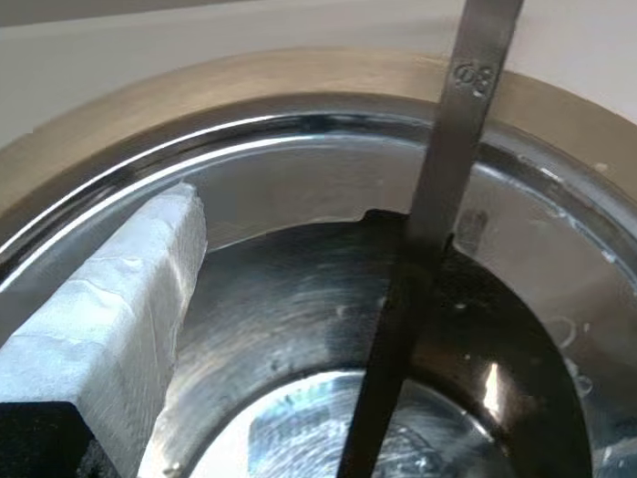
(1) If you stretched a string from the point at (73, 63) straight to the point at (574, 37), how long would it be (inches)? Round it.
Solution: 8 inches
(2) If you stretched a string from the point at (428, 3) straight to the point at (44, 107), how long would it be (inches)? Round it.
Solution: 6 inches
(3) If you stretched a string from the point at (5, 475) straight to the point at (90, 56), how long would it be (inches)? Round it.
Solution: 9 inches
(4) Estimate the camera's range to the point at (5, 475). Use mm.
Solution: 50 millimeters
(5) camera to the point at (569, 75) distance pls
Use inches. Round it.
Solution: 9 inches
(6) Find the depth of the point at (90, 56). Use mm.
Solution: 243 millimeters
